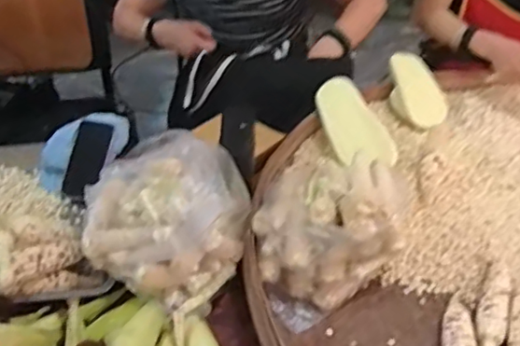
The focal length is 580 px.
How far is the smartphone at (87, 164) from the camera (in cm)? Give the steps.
Edges: (98, 122), (76, 197)
True size parallel to the image plane ≈ 15.4 cm
Apparent size = √((98 - 76)² + (197 - 122)²) = 78 px
Distance from the camera = focal length · true size / apparent size = 580 · 15.4 / 78 = 114.5 cm
